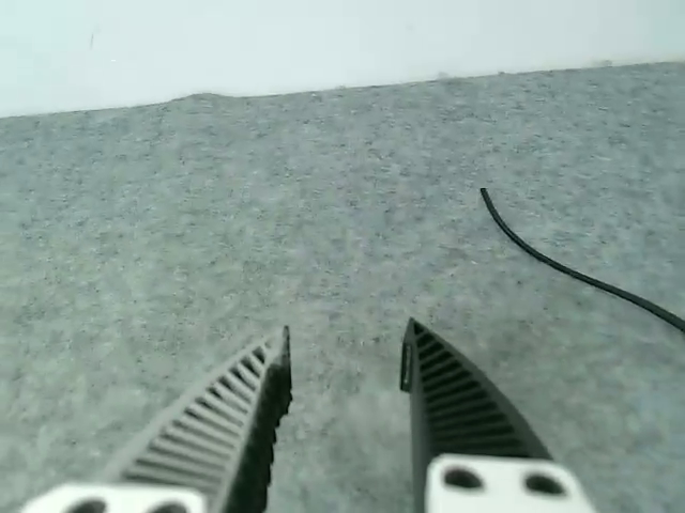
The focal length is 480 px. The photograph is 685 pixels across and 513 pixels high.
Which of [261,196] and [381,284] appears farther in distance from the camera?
[261,196]

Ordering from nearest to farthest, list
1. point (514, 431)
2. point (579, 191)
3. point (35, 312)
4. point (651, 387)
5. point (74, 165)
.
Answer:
point (514, 431)
point (651, 387)
point (35, 312)
point (579, 191)
point (74, 165)

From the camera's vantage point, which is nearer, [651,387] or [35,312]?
[651,387]

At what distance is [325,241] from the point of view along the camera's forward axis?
0.273m

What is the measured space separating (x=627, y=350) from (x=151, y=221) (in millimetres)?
261

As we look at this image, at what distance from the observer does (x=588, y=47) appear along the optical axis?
36.3cm

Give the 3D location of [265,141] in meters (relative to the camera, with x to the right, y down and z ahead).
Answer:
(-0.051, -0.080, 0.335)

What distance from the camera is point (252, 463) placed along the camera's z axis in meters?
0.089

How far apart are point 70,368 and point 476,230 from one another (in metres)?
0.220

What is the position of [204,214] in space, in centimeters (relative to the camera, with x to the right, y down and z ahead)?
(-8.2, -2.6, 29.2)

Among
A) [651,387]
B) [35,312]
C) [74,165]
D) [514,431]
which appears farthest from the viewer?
[74,165]

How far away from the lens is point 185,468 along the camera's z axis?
8.0 centimetres

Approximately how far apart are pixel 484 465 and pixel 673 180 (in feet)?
0.950

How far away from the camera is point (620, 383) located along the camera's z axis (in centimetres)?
21.0

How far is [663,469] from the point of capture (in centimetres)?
18.6

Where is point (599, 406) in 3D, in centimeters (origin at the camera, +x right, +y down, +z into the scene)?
(11.0, 6.3, 20.4)

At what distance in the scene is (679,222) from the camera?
26.8cm

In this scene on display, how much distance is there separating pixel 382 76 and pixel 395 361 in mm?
238

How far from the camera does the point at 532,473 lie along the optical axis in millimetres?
75

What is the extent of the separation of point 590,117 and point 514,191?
0.098 metres

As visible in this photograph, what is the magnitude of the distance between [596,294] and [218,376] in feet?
0.672

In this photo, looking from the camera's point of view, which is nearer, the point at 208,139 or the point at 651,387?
the point at 651,387

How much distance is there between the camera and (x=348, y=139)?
13.07 inches
